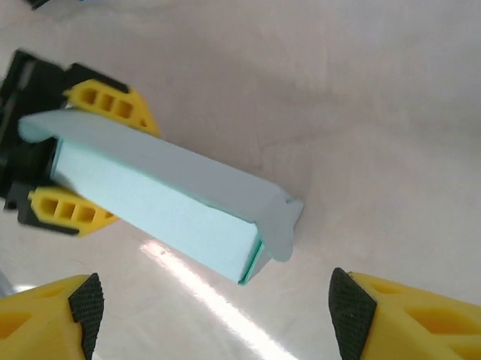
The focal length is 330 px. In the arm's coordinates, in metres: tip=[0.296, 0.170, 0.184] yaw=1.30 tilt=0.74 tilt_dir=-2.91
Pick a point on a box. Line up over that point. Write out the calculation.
Box: pixel (165, 204)
Going straight down, the gripper lands at: (308, 249)
Offset right in the picture ≈ -0.060 m
Offset up in the picture ≈ 0.030 m
Picture right, in the arm's axes = (cos(yaw), sin(yaw)) = (cos(1.30), sin(1.30)) = (0.267, 0.964)
Picture up, in the arm's axes = (-sin(yaw), cos(yaw)) = (-0.964, 0.267)
Move = offset right × picture right + offset up × picture up = -0.060 × (0.267, 0.964) + 0.030 × (-0.964, 0.267) = (-0.045, -0.050) m
Target = tip + move = (0.296, 0.170) + (-0.045, -0.050) = (0.251, 0.120) m
Distance to move = √((-0.045)² + (-0.050)²) = 0.067 m
Lined up before the move (within 0.02 m)? 0.067 ≥ 0.02, so no
